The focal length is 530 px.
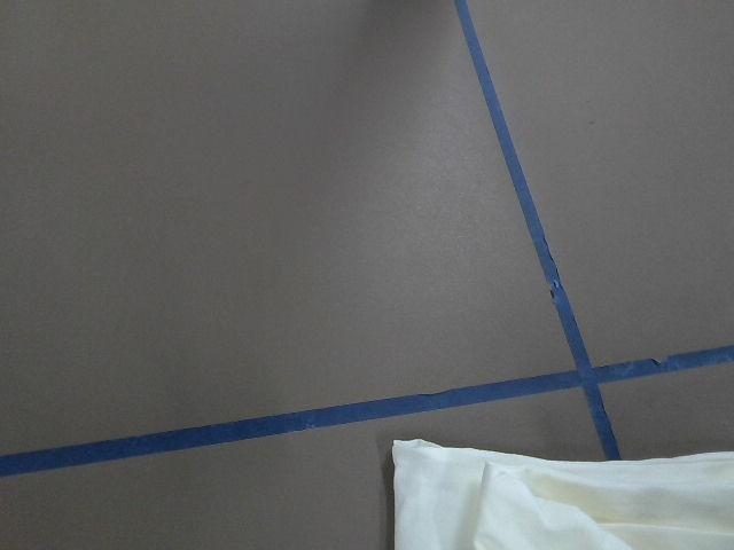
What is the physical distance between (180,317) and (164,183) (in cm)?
9.1

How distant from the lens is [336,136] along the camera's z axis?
366 mm

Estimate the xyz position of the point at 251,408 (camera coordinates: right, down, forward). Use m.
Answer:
(-0.062, 0.070, 0.286)

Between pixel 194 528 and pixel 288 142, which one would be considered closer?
pixel 194 528

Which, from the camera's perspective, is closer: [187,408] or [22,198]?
[187,408]

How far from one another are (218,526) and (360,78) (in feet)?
1.000

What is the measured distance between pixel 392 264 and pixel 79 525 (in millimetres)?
214

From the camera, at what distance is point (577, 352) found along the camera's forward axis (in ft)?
1.068

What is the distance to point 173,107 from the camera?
0.359 meters

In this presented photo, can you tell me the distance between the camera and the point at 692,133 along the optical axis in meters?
0.412

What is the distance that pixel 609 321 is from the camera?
0.337 metres

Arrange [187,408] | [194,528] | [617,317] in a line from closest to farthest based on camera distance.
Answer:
1. [194,528]
2. [187,408]
3. [617,317]

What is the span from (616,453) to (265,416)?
0.198 meters

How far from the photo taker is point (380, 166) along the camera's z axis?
0.360m

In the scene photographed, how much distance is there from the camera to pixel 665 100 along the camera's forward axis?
16.64 inches

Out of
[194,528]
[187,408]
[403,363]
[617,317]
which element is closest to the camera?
[194,528]

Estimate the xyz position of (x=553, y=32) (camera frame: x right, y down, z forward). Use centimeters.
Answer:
(15.2, -20.2, 43.7)

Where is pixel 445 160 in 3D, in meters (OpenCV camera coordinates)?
(0.054, -0.081, 0.370)

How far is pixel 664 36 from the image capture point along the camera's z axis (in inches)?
17.86

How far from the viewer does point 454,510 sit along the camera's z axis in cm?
27.5

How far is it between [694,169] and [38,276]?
449mm

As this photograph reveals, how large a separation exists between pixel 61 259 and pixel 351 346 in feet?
0.571

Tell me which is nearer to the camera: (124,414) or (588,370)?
(124,414)
